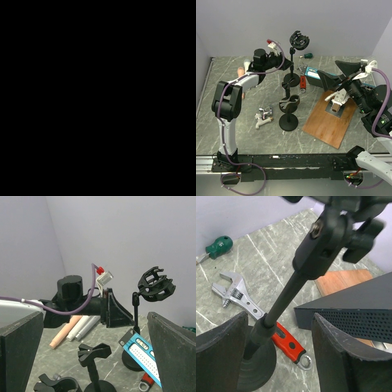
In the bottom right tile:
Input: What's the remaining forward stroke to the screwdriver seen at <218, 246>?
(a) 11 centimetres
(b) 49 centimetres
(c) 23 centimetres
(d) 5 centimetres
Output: (c) 23 centimetres
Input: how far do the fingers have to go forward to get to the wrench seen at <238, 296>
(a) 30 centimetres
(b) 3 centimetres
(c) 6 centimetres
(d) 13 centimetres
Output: (d) 13 centimetres
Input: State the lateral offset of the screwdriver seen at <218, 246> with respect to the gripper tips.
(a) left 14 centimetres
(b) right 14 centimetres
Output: (a) left 14 centimetres
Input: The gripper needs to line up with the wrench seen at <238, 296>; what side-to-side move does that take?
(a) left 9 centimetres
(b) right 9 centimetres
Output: (a) left 9 centimetres
